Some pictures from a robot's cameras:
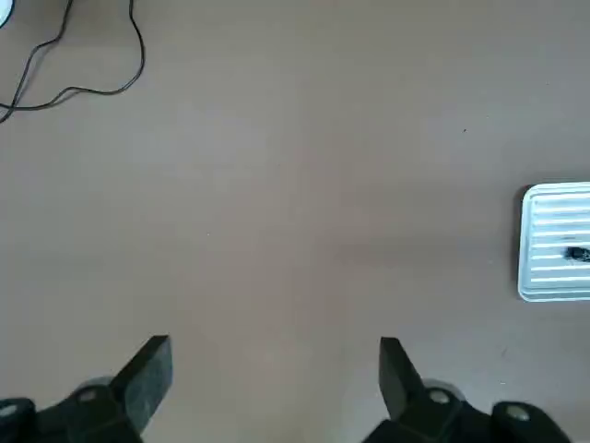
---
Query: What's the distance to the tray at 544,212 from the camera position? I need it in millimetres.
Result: roughly 583 millimetres
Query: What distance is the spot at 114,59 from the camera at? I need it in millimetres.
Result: roughly 566 millimetres
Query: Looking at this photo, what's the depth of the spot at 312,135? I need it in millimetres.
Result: roughly 576 millimetres
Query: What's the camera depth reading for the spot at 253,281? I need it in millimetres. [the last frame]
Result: roughly 621 millimetres
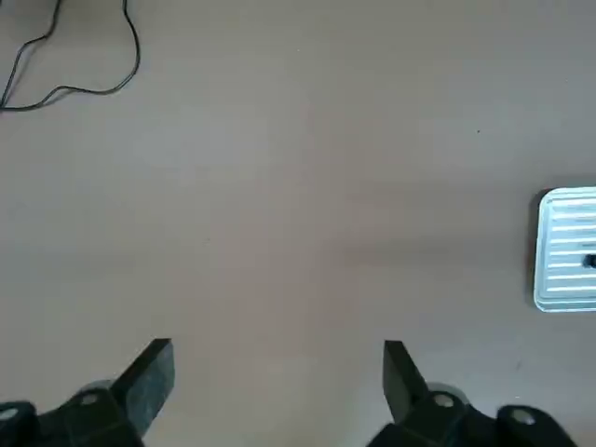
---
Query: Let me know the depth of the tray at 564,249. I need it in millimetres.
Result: roughly 566 millimetres
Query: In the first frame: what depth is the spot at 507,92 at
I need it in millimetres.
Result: roughly 555 millimetres
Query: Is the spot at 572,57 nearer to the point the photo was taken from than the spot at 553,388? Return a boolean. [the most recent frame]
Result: true
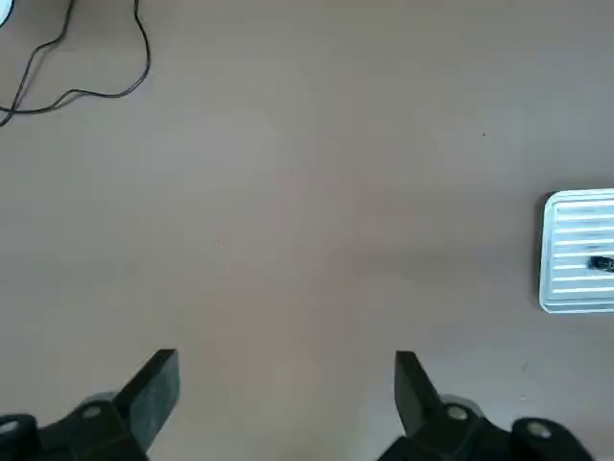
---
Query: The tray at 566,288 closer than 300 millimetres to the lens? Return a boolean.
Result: false
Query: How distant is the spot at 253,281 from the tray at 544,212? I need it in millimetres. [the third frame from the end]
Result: roughly 499 millimetres
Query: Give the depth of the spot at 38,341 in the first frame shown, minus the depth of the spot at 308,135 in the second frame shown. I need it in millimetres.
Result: 104 millimetres
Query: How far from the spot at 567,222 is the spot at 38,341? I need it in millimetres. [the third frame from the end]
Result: roughly 953 millimetres
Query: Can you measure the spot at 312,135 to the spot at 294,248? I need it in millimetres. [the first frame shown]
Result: roughly 190 millimetres
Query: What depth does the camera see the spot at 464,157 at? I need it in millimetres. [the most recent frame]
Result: roughly 572 millimetres
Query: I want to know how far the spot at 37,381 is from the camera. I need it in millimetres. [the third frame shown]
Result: roughly 663 millimetres
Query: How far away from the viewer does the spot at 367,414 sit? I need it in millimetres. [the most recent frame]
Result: roughly 654 millimetres
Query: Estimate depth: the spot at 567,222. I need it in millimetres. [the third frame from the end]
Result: roughly 586 millimetres
